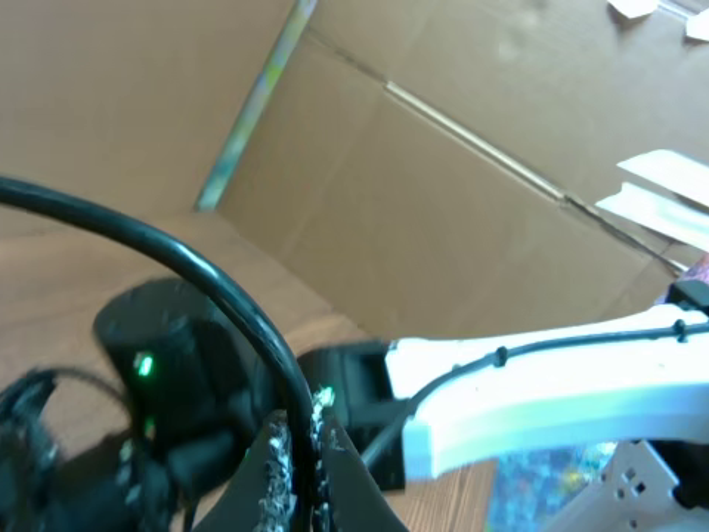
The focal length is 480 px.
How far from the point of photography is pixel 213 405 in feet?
0.769

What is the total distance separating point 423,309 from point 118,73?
678 mm

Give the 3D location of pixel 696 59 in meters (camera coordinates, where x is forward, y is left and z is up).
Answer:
(0.758, -0.507, 0.307)

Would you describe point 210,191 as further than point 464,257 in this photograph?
Yes

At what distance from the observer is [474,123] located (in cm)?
88.2

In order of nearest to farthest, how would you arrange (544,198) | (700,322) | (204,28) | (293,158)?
(700,322)
(204,28)
(544,198)
(293,158)

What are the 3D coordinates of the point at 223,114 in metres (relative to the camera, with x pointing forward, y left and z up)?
(0.936, 0.261, 0.302)

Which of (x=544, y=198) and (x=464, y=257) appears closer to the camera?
(x=544, y=198)

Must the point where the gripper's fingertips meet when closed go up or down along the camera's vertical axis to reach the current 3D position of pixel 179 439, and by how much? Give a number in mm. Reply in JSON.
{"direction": "down", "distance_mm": 56}

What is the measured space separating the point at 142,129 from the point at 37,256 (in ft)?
0.871

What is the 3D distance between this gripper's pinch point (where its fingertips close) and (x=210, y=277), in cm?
3.8

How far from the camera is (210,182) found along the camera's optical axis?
41.73 inches

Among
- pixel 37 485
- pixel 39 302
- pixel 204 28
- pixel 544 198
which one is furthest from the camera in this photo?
pixel 544 198

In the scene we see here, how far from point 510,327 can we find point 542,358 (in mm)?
677

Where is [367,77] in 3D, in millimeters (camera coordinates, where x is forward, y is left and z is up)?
(932, -23, 363)

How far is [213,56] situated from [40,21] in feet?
1.045

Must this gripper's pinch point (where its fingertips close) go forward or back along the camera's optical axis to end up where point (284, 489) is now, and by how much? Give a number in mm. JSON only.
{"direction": "back", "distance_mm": 27}

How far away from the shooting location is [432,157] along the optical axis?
0.918 metres

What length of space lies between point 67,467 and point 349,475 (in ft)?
0.753

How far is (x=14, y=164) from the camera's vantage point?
607 mm

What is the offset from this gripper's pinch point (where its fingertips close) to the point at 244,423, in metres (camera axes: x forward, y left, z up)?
(0.150, 0.048, -0.048)

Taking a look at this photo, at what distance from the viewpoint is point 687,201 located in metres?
0.797

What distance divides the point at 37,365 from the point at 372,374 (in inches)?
18.07

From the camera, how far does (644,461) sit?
1.080 ft

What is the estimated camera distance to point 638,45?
778 mm

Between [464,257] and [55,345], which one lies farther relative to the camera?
[464,257]

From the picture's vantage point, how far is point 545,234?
0.876 metres
